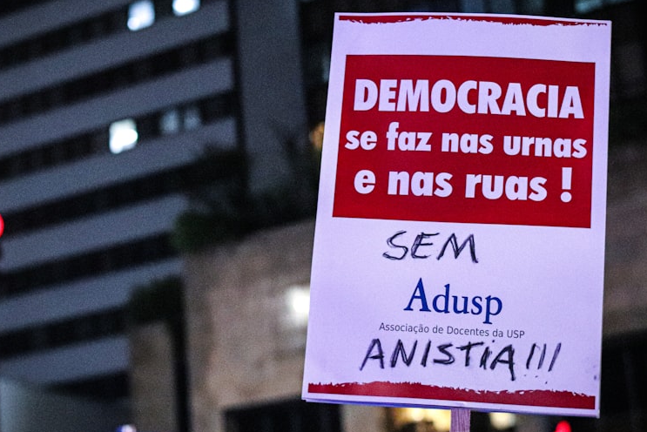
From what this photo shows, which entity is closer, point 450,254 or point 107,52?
point 450,254

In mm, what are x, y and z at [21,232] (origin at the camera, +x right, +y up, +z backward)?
(-14177, -795, -57411)

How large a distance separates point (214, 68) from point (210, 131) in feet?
8.91

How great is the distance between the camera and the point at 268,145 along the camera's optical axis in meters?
43.4

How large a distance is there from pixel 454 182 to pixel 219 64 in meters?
48.2

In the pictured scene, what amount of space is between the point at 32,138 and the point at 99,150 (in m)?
4.34

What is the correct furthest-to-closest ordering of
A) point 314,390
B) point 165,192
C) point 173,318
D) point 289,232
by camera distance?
point 165,192 → point 173,318 → point 289,232 → point 314,390

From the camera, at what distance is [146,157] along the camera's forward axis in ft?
176

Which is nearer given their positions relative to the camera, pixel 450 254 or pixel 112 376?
pixel 450 254

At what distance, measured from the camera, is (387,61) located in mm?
4051

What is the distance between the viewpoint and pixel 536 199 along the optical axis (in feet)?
12.7

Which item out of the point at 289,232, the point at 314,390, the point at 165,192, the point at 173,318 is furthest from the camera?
the point at 165,192

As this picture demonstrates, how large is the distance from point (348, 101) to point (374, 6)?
35.0 m

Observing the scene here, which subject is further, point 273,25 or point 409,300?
point 273,25

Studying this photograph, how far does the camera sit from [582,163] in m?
3.92

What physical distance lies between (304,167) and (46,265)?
24.4 meters

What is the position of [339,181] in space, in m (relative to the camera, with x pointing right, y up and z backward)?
(0.05, 0.11, -3.94)

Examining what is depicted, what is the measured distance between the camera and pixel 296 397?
108ft

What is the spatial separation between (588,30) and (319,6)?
37.3m

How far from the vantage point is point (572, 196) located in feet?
12.7

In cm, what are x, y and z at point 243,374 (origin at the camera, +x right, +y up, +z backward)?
(-220, -434, -3354)

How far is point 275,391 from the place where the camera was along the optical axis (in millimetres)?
32878

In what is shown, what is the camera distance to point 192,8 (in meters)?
52.9
